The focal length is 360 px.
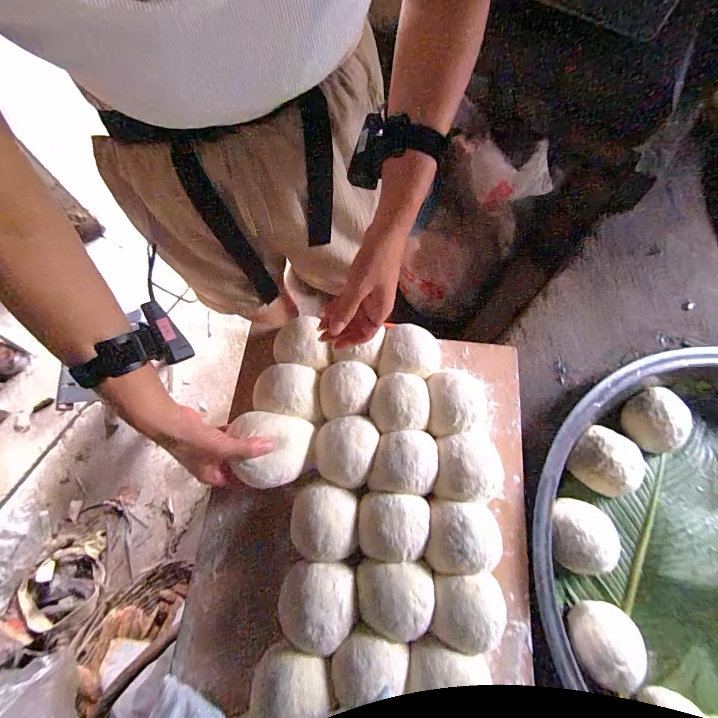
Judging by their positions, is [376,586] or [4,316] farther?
[4,316]

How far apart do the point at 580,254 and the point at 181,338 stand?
2.146 ft

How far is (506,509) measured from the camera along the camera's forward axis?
0.47 meters

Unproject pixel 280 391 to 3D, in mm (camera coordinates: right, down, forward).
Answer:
(-102, 43, 459)

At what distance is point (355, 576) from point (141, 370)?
0.33m

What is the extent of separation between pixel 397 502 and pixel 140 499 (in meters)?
1.06

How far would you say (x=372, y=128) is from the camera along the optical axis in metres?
0.38

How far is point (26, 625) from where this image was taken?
975mm

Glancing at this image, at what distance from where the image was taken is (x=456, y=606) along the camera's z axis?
1.247 feet

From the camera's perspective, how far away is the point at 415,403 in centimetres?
45.4

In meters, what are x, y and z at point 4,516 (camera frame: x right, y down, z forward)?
(-1.136, 0.503, 1.131)

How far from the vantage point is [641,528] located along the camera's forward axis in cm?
52.2

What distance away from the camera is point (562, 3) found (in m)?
0.51

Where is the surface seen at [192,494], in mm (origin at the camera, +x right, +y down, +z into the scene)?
(-527, 431, 1123)

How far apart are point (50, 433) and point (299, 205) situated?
4.287ft

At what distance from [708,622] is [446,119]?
702 millimetres

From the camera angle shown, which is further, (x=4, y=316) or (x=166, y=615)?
(x=4, y=316)

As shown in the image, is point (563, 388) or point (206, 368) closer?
point (563, 388)

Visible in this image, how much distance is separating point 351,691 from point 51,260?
493 millimetres

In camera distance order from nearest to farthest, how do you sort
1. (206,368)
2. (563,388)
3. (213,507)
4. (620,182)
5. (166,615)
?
1. (213,507)
2. (563,388)
3. (620,182)
4. (166,615)
5. (206,368)

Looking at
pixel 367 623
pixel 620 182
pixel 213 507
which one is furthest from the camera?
pixel 620 182

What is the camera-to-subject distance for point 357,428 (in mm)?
446

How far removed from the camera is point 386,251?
1.172 ft
